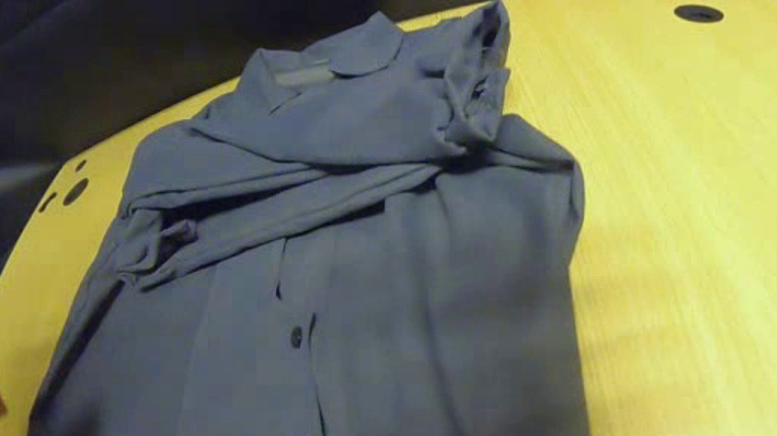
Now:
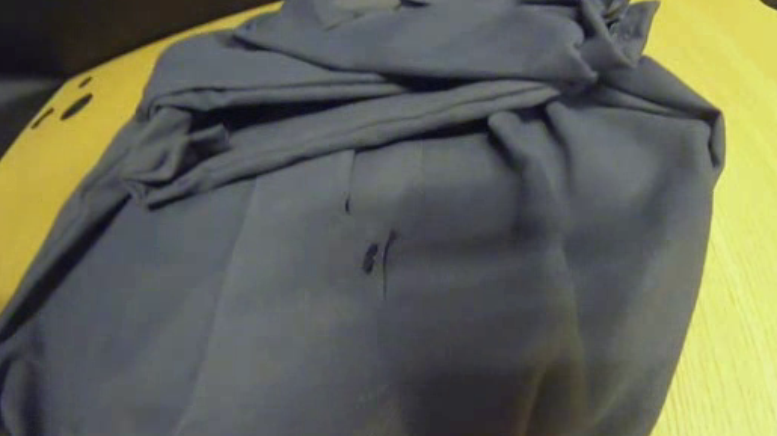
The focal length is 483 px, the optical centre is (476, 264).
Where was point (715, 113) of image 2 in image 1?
[574, 163]
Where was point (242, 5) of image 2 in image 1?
[205, 84]
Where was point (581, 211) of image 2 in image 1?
[460, 277]
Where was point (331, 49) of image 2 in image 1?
[266, 140]
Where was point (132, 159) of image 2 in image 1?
[120, 253]
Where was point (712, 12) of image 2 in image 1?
[616, 37]
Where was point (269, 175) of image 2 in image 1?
[225, 262]
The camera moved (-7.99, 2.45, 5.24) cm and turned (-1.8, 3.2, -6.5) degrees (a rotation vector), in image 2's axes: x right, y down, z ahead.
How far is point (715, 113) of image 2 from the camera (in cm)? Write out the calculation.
Match in image 1: (574, 163)
Lens distortion: too large to triangulate
Depth ≈ 23.4 cm
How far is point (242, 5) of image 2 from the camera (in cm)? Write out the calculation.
Match in image 1: (205, 84)
Lens distortion: too large to triangulate
Depth ≈ 46.1 cm
